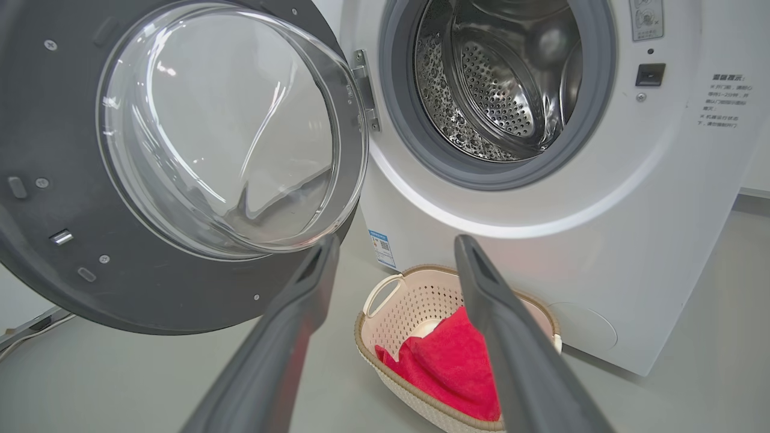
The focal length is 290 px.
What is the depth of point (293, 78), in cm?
36.4
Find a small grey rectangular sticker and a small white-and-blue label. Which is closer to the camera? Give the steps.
Small grey rectangular sticker: at (646, 18), depth ≈ 25.3 cm
Small white-and-blue label: at (383, 248), depth ≈ 75.0 cm
Depths: 25.3 < 75.0
Answer: small grey rectangular sticker
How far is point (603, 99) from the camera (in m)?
0.310
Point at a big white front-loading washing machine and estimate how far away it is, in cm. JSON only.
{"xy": [601, 270], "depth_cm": 39.8}
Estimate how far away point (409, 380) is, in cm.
48.2
